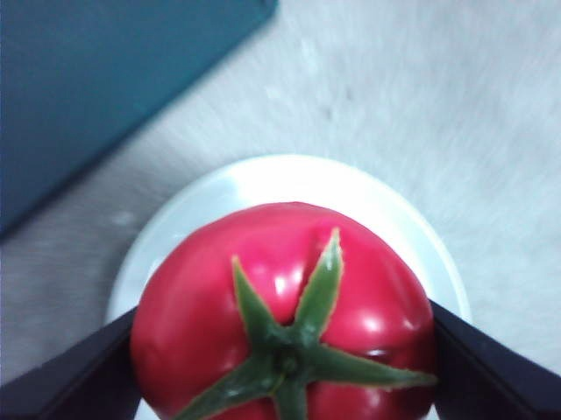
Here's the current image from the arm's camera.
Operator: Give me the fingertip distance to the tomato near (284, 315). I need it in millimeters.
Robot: 34 mm
